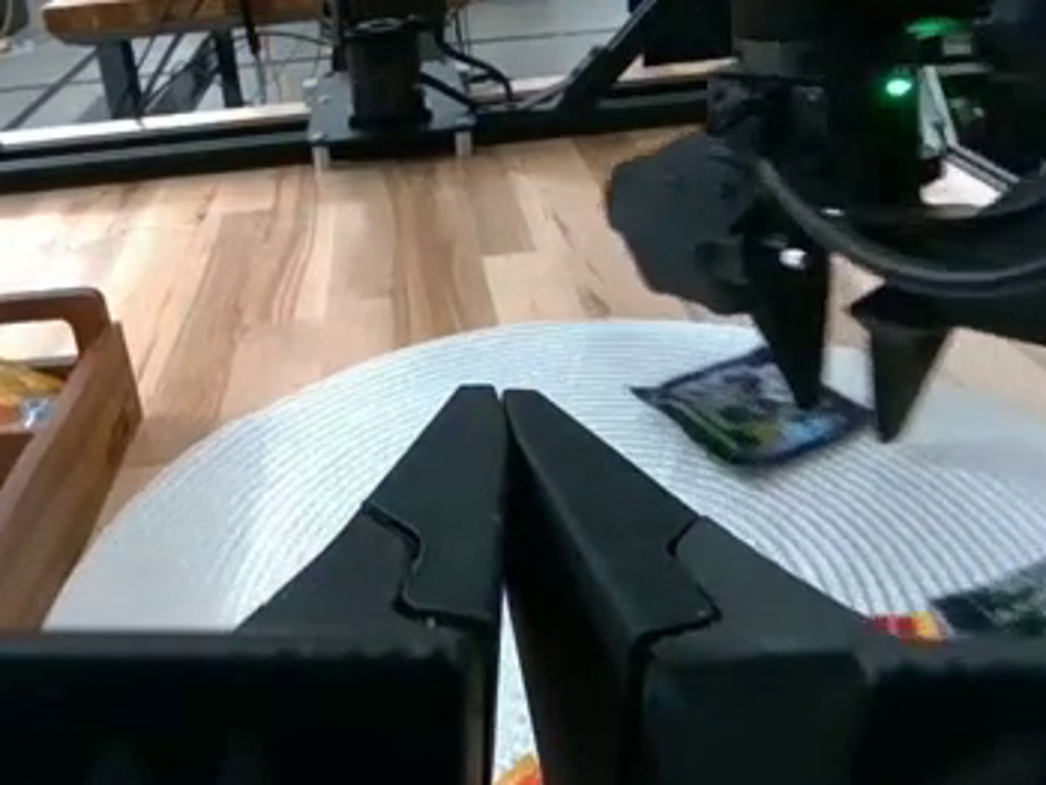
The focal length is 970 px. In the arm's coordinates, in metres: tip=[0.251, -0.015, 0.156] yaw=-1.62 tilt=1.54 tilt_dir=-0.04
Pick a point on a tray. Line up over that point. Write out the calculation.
Tray: at (61, 444)
Spot straight below the gripper: below the image
Offset right in the image ≈ -0.151 m
Offset up in the image ≈ 0.198 m
Image right, in the arm's axes = (cos(yaw), sin(yaw)) = (cos(-1.62), sin(-1.62)) = (-0.049, -0.999)
Image up, in the arm's axes = (-sin(yaw), cos(yaw)) = (0.999, -0.049)
Move = offset right × image right + offset up × image up = -0.151 × (-0.049, -0.999) + 0.198 × (0.999, -0.049) = (0.205, 0.141) m
Target = tip + move = (0.251, -0.015) + (0.205, 0.141) = (0.456, 0.126) m
Length of the move = √(0.205² + 0.141²) = 0.249 m
Lined up already (within 0.02 m)? 0.249 ≥ 0.02, so no
